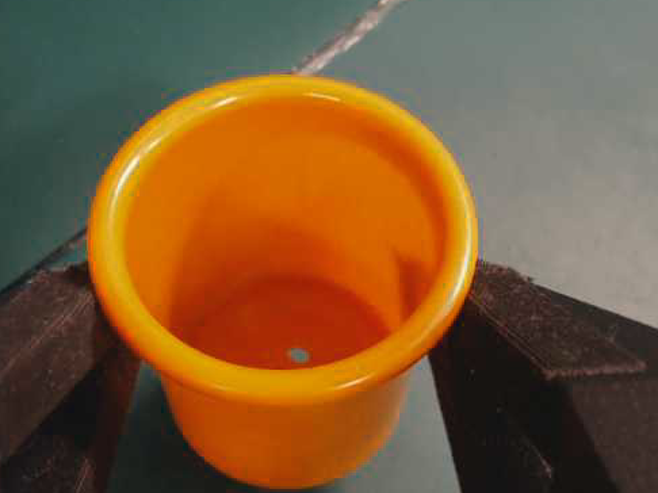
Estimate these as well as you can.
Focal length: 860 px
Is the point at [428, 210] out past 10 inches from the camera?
no
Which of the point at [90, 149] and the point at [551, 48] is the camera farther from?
the point at [551, 48]
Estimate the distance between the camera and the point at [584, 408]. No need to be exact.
3 inches
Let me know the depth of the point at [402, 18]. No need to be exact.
9 inches
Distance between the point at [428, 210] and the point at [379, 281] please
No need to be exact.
1 inch
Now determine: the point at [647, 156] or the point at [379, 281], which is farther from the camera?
the point at [647, 156]
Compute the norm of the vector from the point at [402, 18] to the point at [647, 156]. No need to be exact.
3 inches
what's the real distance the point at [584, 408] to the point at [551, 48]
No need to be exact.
7 inches
